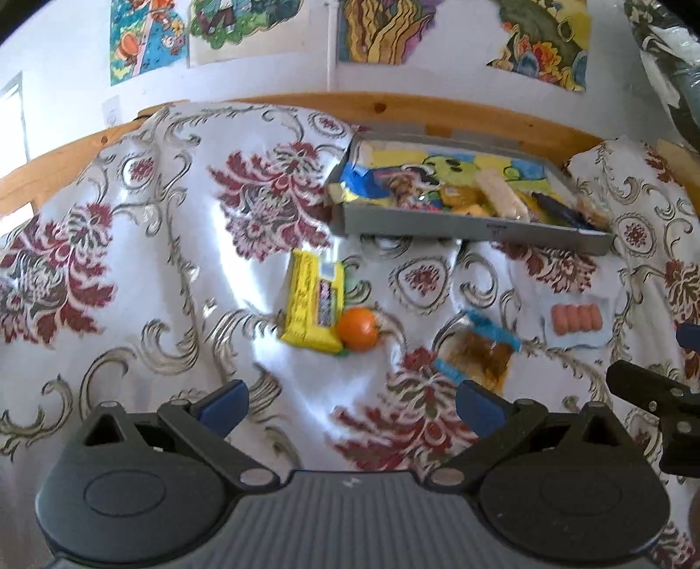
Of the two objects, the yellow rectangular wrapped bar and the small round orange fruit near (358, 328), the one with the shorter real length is the small round orange fruit.
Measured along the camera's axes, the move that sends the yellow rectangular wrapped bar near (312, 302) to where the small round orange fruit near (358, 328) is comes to 4.1 centimetres right, 2.1 centimetres down and 1.3 centimetres back.
